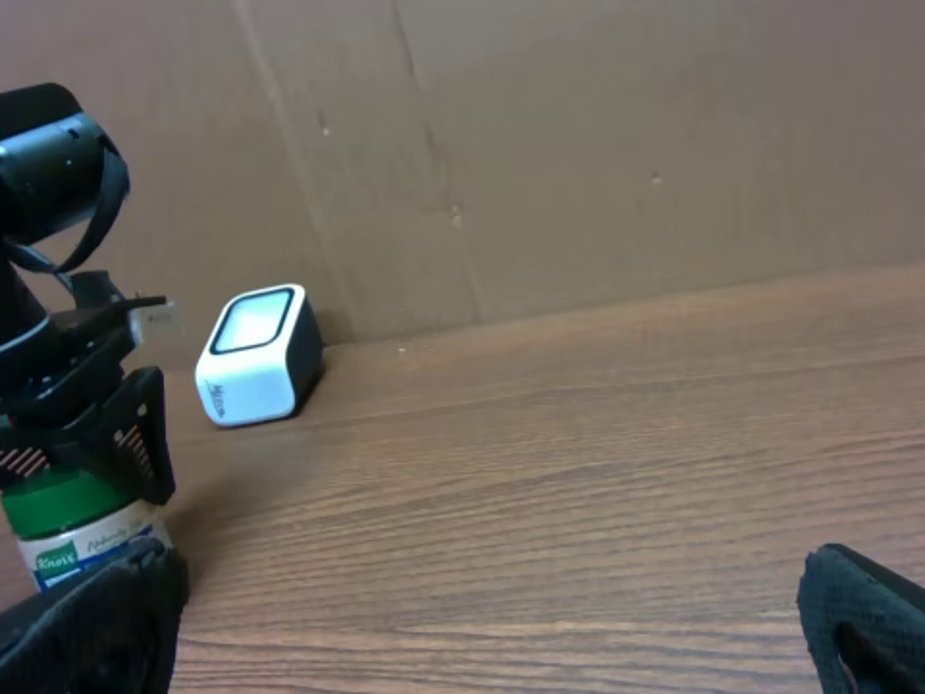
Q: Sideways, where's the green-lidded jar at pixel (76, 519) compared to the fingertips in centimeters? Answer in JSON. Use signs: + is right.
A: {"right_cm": -23.0}
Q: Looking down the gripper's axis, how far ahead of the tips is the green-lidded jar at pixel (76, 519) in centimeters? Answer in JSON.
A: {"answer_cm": 18.7}
